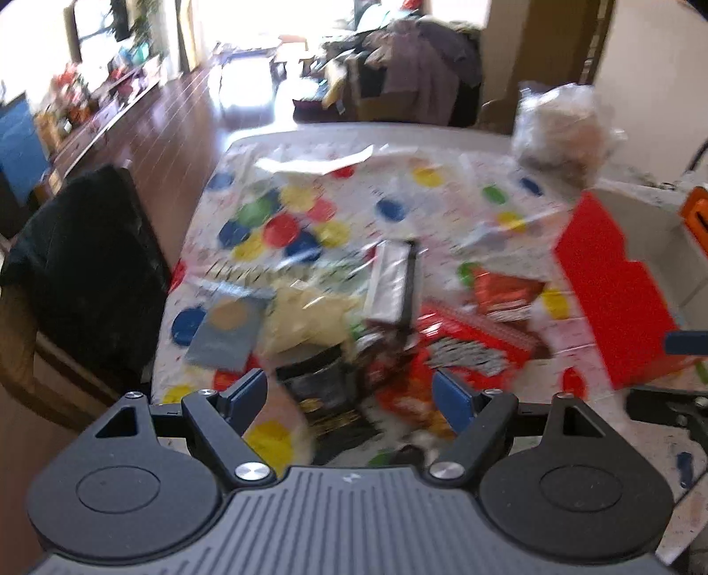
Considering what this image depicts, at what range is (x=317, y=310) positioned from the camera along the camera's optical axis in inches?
10.14

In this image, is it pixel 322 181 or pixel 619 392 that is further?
pixel 322 181

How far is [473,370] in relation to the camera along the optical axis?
0.23m

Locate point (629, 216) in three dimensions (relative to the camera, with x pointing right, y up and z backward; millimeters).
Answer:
(388, 109, -330)

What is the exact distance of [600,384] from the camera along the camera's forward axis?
264mm

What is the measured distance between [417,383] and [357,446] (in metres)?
0.07

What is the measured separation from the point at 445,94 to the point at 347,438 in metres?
1.94

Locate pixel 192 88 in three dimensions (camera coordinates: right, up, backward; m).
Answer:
(-1.845, 2.414, -2.987)

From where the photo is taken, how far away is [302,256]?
34.2 cm

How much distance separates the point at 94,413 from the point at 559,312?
0.66 meters

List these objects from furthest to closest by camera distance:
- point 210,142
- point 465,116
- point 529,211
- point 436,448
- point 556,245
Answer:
1. point 210,142
2. point 465,116
3. point 529,211
4. point 556,245
5. point 436,448

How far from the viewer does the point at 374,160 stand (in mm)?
471

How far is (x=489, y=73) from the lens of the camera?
169.1 cm

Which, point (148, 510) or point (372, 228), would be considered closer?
point (148, 510)

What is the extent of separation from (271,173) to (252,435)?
348mm

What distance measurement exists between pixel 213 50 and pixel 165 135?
3.701ft

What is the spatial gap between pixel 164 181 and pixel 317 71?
1.71 meters

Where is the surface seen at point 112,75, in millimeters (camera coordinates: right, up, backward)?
(-2366, 2183, -2077)

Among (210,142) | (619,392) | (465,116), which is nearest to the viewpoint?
(619,392)

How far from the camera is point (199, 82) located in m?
3.13

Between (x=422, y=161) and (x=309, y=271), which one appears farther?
(x=422, y=161)

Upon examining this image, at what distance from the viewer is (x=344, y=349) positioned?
0.814ft

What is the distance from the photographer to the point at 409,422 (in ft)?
0.79
